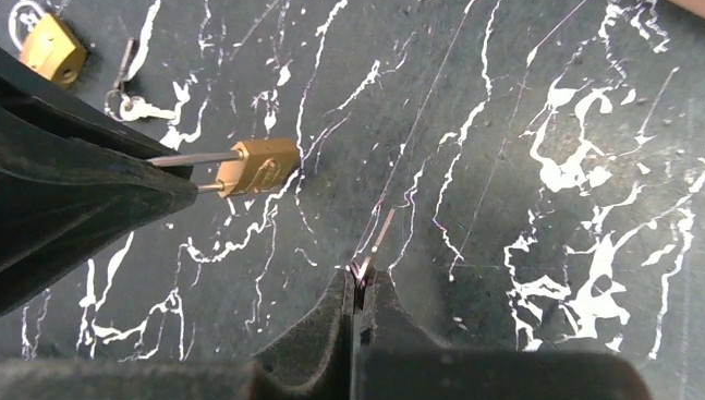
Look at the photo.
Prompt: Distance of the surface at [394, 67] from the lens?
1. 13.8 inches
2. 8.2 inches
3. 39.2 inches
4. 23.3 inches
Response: 2. 8.2 inches

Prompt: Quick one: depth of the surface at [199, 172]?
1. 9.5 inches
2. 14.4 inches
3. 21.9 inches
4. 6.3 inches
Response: 1. 9.5 inches

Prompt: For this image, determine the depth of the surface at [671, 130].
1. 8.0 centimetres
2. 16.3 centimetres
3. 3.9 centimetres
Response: 2. 16.3 centimetres

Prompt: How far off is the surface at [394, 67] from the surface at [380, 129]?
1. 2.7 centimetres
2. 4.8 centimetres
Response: 1. 2.7 centimetres

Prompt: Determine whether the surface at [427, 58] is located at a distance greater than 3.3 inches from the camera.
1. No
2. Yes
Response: 2. Yes

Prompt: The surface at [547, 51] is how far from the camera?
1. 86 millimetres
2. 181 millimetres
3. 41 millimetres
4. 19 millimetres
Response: 2. 181 millimetres

